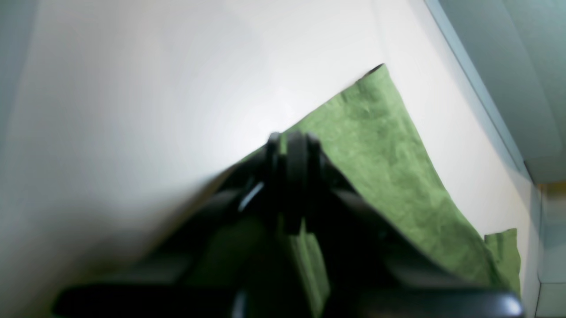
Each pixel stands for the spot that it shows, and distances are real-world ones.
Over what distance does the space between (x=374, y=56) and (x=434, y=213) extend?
23.8 cm

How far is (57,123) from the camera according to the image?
0.145 m

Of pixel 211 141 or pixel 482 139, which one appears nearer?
pixel 211 141

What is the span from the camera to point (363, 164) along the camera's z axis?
27.9 cm

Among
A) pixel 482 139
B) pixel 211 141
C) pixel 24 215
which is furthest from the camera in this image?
pixel 482 139

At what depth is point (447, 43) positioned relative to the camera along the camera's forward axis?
49.4 centimetres

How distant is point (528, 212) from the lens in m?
0.570

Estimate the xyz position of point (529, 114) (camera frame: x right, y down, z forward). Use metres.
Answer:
(0.569, -0.111, 0.556)

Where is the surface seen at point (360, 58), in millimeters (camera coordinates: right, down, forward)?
(98, -140, 323)

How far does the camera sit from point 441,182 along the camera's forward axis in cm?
36.0

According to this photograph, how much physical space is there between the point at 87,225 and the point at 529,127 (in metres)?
0.839

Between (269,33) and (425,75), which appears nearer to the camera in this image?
(269,33)

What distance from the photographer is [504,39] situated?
488 mm

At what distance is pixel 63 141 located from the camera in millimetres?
145

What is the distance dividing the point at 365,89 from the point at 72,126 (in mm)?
280

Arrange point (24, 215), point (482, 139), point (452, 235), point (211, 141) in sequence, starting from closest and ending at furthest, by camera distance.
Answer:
point (24, 215)
point (211, 141)
point (452, 235)
point (482, 139)

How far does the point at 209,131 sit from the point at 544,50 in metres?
0.668

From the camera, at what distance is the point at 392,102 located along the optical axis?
1.045ft

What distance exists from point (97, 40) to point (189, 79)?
0.063 m

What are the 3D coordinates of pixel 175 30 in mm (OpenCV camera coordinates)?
(-92, -108, 197)

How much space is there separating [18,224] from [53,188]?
0.92 inches

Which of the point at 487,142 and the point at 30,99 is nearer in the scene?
the point at 30,99

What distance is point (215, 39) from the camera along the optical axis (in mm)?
214
